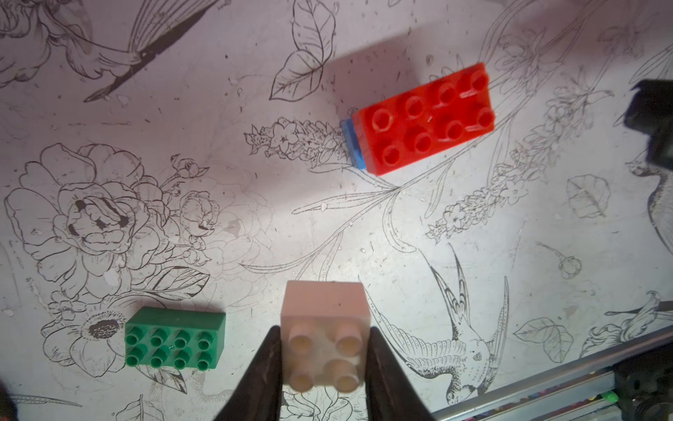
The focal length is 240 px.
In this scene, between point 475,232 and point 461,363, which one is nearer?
point 475,232

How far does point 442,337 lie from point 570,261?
129 millimetres

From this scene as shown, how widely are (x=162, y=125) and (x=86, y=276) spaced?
123mm

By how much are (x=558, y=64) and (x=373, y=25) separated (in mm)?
141

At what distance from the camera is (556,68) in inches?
6.81

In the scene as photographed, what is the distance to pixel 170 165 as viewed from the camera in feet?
0.54

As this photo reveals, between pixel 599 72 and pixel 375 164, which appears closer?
pixel 375 164

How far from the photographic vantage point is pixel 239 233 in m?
0.18

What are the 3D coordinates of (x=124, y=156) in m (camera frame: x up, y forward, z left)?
(0.032, 0.161, 0.138)

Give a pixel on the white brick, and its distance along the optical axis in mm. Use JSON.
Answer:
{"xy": [325, 303], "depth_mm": 87}

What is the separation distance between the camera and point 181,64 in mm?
153

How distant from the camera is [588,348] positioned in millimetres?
229

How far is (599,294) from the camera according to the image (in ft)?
0.71

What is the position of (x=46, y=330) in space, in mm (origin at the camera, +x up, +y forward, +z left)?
(-90, 182, 217)

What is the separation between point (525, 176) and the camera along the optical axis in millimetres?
188

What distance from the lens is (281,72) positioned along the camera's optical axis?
159 millimetres

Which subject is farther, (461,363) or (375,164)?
(461,363)

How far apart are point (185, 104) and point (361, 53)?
0.12 m
